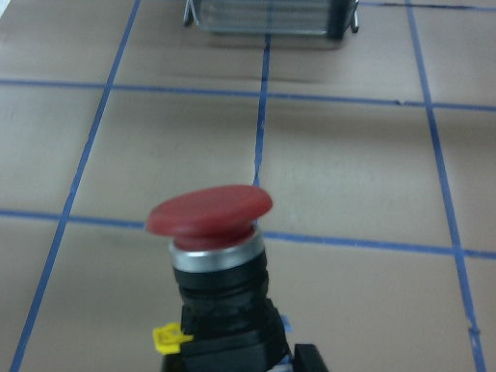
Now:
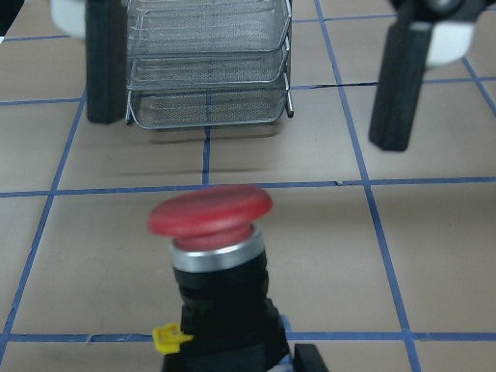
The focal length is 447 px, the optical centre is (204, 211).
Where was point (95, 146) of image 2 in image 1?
[151, 45]
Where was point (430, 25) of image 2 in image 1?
moved
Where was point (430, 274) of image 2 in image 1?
[485, 198]
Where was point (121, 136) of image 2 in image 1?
[179, 36]
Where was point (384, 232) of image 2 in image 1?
[443, 154]
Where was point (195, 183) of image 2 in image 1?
[254, 90]
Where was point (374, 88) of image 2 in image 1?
[444, 11]
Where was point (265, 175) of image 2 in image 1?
[325, 89]
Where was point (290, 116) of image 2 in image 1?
[354, 31]
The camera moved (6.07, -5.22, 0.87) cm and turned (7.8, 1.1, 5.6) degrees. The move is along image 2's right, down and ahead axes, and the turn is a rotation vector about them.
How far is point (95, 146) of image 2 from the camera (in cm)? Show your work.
Same point in image 1: (151, 45)
Lens distortion: small
Without the rotation = (151, 45) rotated by (-7.8, -1.1, -5.6) degrees = (132, 117)
Parallax in x = 132 − 95 = 37 px
Pixels from centre = 132 − 204 = -72 px
Depth = (focal length × move right − pixels from centre × move ahead) / parallax = (447 × 6.07 − (-72) × 0.87) / 37 = (2713.29 − (-62.64)) / 37 = 2775.93 / 37 = 75.0 cm
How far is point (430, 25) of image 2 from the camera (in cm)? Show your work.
Same point in image 1: it moved, so can't triangulate
Depth ≈ 12.4 cm
